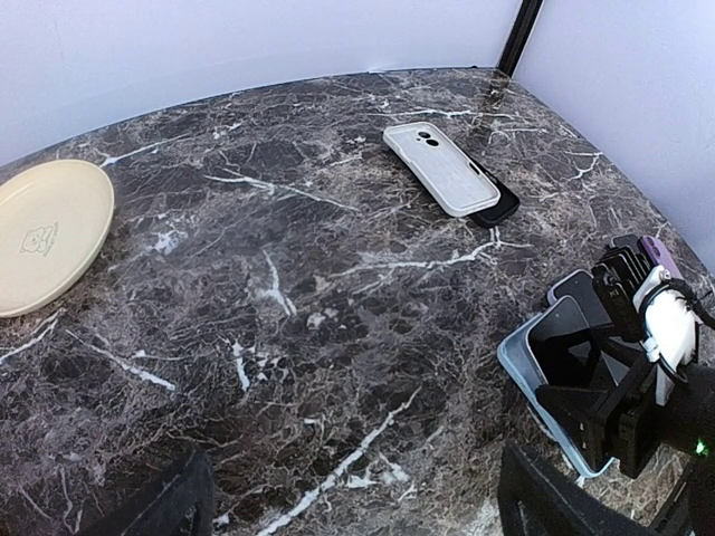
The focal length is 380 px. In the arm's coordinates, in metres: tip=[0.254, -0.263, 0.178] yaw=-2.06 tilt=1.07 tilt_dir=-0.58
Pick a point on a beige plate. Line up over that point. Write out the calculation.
Beige plate: at (56, 206)
Spot straight below the gripper: (315, 501)
Offset right in the image ≈ -0.295 m
Offset up in the image ≈ 0.241 m
Image right, in the arm's axes = (cos(yaw), sin(yaw)) = (cos(-2.06), sin(-2.06)) = (-0.470, -0.883)
Image up, in the arm's axes = (-sin(yaw), cos(yaw)) = (0.883, -0.470)
Move = offset right * image right + offset up * image up = -0.295 * (-0.470, -0.883) + 0.241 * (0.883, -0.470) = (0.351, 0.147) m
Goal = tip + move = (0.254, -0.263) + (0.351, 0.147) = (0.605, -0.116) m
Distance to move = sqrt(0.351^2 + 0.147^2) = 0.381 m
Lined up before moving (within 0.02 m)? 0.381 >= 0.02, so no
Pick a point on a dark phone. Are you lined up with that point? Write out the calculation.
Dark phone: at (487, 218)
Spot straight below the gripper: (315, 501)
Offset right in the image ≈ 0.174 m
Offset up in the image ≈ 0.269 m
Image right, in the arm's axes = (cos(yaw), sin(yaw)) = (cos(-2.06), sin(-2.06)) = (-0.470, -0.883)
Image up, in the arm's axes = (-sin(yaw), cos(yaw)) = (0.883, -0.470)
Move = offset right * image right + offset up * image up = 0.174 * (-0.470, -0.883) + 0.269 * (0.883, -0.470) = (0.156, -0.280) m
Goal = tip + move = (0.254, -0.263) + (0.156, -0.280) = (0.410, -0.543) m
Distance to move = sqrt(0.156^2 + (-0.280)^2) = 0.321 m
Lined up (within 0.02 m)? 0.321 >= 0.02, so no
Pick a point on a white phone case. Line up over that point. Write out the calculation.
White phone case: at (463, 190)
Spot straight below the gripper: (315, 501)
Offset right in the image ≈ 0.145 m
Offset up in the image ≈ 0.294 m
Image right, in the arm's axes = (cos(yaw), sin(yaw)) = (cos(-2.06), sin(-2.06)) = (-0.470, -0.883)
Image up, in the arm's axes = (-sin(yaw), cos(yaw)) = (0.883, -0.470)
Move = offset right * image right + offset up * image up = 0.145 * (-0.470, -0.883) + 0.294 * (0.883, -0.470) = (0.191, -0.266) m
Goal = tip + move = (0.254, -0.263) + (0.191, -0.266) = (0.445, -0.529) m
Distance to move = sqrt(0.191^2 + (-0.266)^2) = 0.327 m
Lined up before moving (within 0.02 m)? 0.327 >= 0.02, so no
